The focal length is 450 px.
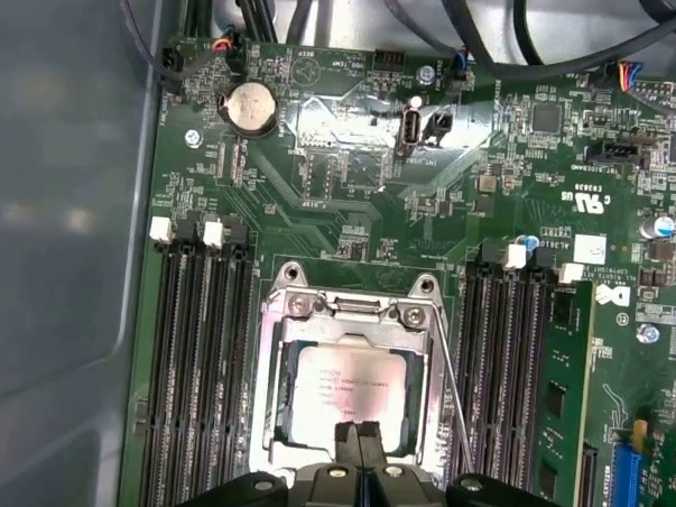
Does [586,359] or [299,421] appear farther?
[299,421]

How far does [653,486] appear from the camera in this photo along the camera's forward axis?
0.541 ft

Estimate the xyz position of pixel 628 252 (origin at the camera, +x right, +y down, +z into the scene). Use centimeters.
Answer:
(12.1, 0.0, 18.6)

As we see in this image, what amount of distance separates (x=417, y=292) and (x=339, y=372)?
4.6 centimetres

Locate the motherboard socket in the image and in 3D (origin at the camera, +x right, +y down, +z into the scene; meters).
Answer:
[278,355], at (-0.024, 0.041, 0.180)

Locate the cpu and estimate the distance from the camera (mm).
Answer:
(348, 392), 175 mm

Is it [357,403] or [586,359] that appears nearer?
[586,359]

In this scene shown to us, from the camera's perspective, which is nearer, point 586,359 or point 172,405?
point 586,359

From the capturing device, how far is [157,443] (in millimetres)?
180

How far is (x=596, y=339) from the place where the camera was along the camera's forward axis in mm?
185

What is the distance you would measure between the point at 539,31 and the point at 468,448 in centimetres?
18.6

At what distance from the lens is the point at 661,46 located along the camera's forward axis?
20.1cm

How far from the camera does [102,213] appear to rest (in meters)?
0.156

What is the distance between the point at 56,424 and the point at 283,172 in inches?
4.79

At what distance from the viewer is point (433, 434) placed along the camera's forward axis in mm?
181

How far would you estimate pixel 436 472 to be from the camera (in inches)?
7.10

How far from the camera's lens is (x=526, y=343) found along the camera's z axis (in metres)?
0.180

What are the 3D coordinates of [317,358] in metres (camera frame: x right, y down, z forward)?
(-0.008, 0.042, 0.176)

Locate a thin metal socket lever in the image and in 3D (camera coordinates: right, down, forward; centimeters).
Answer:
(456, 395), at (4.8, 5.8, 18.1)

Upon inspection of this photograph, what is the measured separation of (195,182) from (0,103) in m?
0.084
